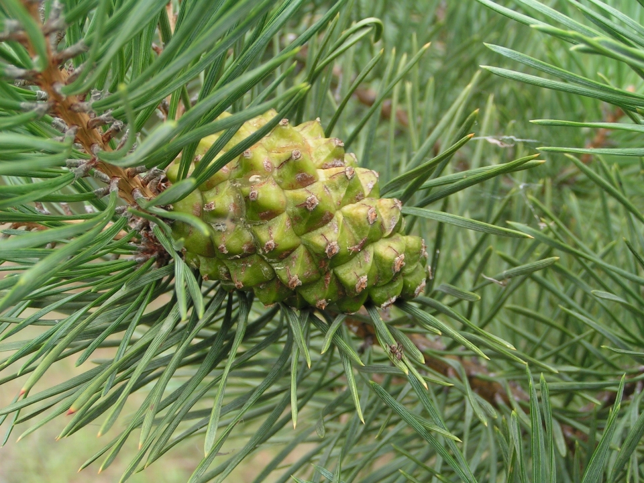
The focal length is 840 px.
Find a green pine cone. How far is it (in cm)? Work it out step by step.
Position in the image: (300, 223)
Opposite edges: (167, 171), (424, 274)
Apparent size = sqrt((424 - 167)^2 + (274 - 171)^2) = 277 px
True size ≈ 4.8 cm
Depth = focal length * true size / apparent size = 840 * 4.8 / 277 = 14.6 cm
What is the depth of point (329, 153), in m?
0.148
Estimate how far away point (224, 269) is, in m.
0.149
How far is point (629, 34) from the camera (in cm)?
13.8
